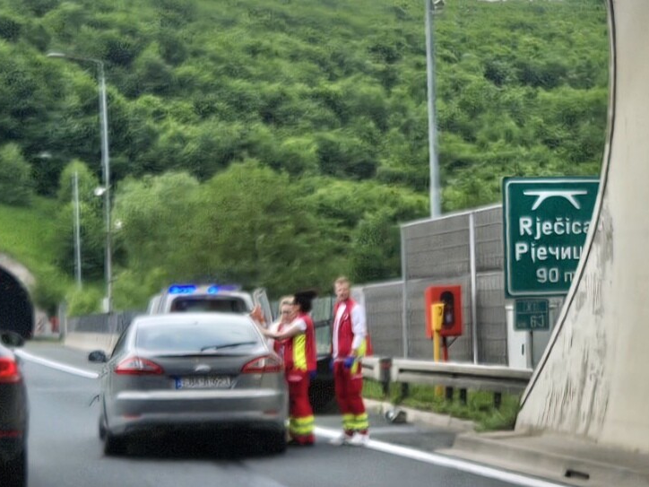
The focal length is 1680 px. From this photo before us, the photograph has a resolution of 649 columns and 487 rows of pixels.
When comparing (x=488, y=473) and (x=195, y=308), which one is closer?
(x=488, y=473)

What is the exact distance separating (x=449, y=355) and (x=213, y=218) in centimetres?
2586

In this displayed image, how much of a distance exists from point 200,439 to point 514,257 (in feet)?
13.9

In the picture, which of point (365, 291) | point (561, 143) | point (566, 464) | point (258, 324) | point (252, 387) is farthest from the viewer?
point (561, 143)

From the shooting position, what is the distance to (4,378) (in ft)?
37.7

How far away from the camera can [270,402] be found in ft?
50.6

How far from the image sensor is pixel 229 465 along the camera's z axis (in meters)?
14.6

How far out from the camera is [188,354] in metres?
15.4

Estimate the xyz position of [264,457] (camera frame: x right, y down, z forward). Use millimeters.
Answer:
(-544, 1956, 15384)

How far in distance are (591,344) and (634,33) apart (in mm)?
2669

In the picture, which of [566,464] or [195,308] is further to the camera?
[195,308]

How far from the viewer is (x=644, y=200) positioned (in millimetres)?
13521

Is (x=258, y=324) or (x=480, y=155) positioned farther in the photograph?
(x=480, y=155)

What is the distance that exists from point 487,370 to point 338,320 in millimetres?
2072

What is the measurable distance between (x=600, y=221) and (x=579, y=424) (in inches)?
69.2

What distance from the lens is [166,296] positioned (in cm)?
2418

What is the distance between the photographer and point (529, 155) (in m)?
75.5

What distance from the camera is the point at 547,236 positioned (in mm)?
19242

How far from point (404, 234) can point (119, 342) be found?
530 inches

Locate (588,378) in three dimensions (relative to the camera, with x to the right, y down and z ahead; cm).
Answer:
(226, 115, 1437)

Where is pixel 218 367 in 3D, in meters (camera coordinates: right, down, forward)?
(-0.97, 1.13, 15.34)

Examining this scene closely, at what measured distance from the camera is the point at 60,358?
173 ft

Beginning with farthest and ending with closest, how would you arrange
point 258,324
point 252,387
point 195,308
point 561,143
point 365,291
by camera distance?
point 561,143, point 365,291, point 195,308, point 258,324, point 252,387
